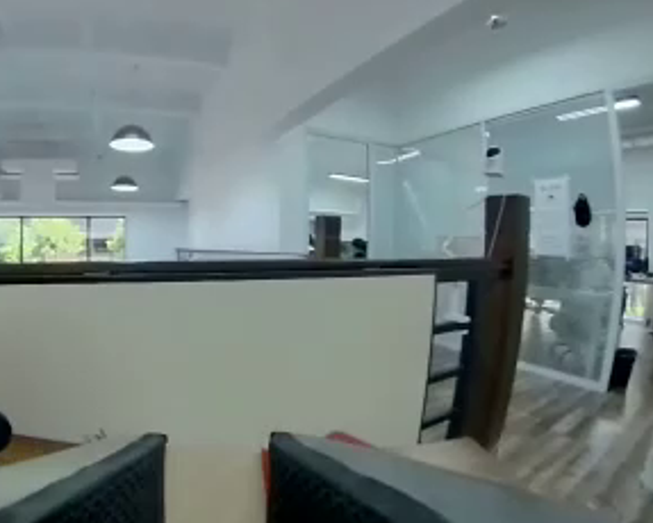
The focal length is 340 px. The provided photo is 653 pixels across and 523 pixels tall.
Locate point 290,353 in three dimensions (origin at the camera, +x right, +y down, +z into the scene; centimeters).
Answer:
(-7.6, 20.7, 76.1)

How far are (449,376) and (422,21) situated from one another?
1650mm

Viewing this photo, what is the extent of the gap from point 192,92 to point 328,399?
15.202 feet

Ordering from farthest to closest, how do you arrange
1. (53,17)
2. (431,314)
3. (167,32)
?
(167,32) → (53,17) → (431,314)

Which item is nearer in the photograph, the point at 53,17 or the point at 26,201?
the point at 53,17

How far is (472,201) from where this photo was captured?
362.7 centimetres

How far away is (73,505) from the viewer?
0.044 meters

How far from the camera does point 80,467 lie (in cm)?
5.5

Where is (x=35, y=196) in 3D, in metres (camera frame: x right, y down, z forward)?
(-4.341, -1.045, 3.937)

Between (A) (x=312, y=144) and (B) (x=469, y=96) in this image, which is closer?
(B) (x=469, y=96)

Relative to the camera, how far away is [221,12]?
3012mm

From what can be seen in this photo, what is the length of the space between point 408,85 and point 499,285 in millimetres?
3399

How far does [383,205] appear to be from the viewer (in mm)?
4339

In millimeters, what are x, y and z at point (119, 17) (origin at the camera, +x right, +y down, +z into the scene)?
(-1933, -2570, 2628)

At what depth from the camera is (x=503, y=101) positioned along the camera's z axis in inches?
123.06

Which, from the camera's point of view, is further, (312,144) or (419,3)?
(312,144)

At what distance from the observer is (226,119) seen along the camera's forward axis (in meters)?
3.917

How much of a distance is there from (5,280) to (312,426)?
74.9 cm

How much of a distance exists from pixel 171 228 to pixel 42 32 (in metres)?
3.243

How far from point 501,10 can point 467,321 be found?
1.423 m

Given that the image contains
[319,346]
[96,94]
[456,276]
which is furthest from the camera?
[96,94]

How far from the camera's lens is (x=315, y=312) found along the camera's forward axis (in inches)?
31.36

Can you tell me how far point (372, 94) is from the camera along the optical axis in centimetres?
413.2
